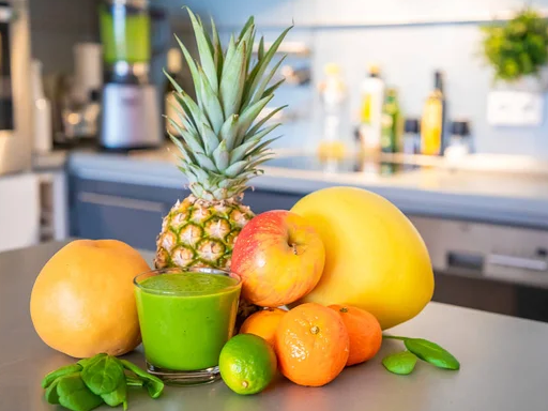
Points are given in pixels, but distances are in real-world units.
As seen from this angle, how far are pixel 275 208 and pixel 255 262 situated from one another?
1518 mm

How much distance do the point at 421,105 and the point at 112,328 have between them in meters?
2.08

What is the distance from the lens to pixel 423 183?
214 cm

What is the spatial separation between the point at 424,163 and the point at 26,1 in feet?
4.95

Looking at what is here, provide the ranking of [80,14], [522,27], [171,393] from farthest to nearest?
[80,14] > [522,27] > [171,393]

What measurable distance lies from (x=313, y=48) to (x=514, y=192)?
3.99ft

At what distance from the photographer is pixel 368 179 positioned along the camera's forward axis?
2.21 meters

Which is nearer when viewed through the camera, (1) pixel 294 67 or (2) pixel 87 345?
(2) pixel 87 345

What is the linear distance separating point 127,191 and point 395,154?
0.99m

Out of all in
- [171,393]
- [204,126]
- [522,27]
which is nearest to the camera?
[171,393]

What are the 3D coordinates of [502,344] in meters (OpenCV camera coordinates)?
(0.29, 0.17, 0.93)

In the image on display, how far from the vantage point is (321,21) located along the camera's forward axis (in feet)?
9.44

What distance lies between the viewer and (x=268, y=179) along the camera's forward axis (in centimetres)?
238

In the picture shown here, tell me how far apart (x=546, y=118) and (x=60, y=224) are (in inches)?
70.9

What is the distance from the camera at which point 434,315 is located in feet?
3.50

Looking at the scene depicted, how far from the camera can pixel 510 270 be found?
1966 mm

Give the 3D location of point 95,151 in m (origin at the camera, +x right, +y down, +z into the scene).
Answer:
(-0.70, -0.21, 2.96)

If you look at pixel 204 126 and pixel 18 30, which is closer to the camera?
pixel 204 126

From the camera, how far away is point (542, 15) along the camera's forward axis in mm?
2376

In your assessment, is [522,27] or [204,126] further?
[522,27]

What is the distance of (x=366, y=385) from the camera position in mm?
792

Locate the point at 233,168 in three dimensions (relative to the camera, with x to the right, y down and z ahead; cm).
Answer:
(-5, -5, 95)

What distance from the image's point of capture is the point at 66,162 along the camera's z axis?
9.51ft
